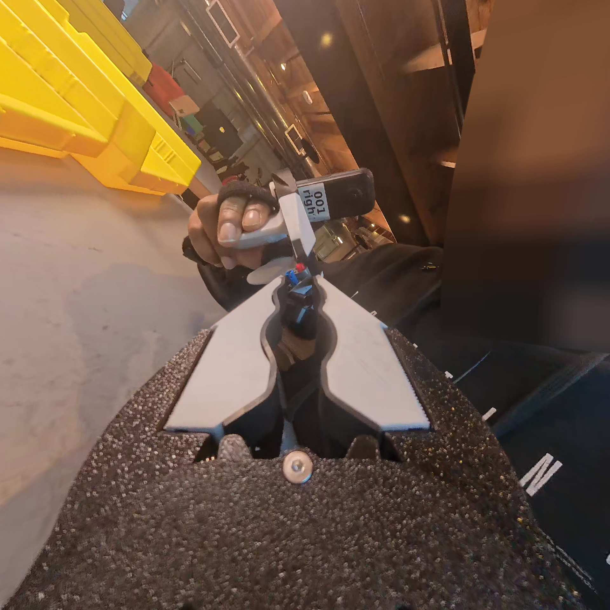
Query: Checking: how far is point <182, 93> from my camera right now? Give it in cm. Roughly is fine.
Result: 264 cm
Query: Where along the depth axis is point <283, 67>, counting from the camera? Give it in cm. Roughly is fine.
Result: 472 cm
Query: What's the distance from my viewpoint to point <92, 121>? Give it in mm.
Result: 290 mm
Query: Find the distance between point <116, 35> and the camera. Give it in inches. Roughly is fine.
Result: 25 in
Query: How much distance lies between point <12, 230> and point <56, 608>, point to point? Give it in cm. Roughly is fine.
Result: 24 cm
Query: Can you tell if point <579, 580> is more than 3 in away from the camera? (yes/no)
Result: yes
